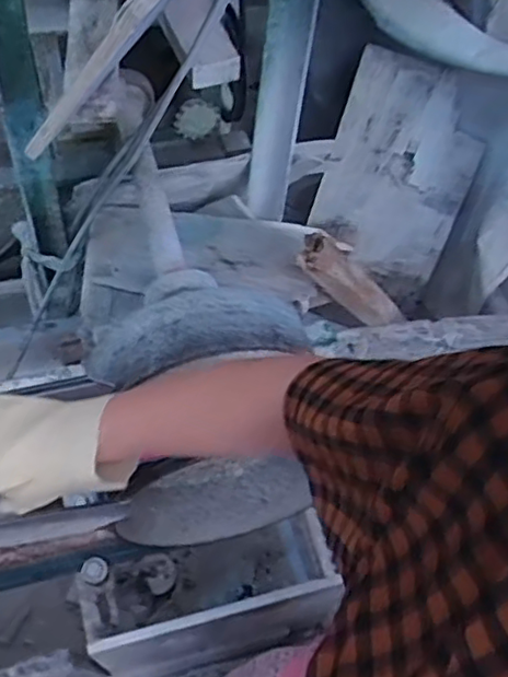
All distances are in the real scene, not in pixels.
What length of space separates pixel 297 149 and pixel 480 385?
0.958 m

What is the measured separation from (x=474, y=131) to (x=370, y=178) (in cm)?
24.1

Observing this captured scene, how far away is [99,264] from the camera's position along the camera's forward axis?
1.071 m

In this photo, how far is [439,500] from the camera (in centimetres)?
28.5

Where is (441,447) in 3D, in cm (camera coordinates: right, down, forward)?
(7.3, 4.3, 27.9)

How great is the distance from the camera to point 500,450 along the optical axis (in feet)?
0.829

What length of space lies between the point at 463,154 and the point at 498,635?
1406 millimetres

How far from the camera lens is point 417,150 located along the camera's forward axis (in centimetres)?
152.3

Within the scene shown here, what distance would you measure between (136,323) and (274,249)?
0.465 metres

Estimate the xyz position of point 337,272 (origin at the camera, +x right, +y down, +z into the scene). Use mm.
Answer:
(128, -101, 1072)

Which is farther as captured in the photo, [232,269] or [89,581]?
[232,269]

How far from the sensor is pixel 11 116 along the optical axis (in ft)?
2.935

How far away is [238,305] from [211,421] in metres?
0.263

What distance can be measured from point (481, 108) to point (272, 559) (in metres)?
1.000

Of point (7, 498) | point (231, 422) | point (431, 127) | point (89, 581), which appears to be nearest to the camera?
point (231, 422)

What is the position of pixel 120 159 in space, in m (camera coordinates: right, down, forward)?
(-0.197, -0.266, 1.020)

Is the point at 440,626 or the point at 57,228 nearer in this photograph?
the point at 440,626

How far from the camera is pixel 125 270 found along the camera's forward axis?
108.0 centimetres

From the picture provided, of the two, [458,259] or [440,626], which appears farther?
[458,259]

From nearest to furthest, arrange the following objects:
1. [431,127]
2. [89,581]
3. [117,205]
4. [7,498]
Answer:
[7,498], [89,581], [117,205], [431,127]

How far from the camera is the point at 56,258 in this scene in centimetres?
108.5

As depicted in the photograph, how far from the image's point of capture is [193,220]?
115.3cm

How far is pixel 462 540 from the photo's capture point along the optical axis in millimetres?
270
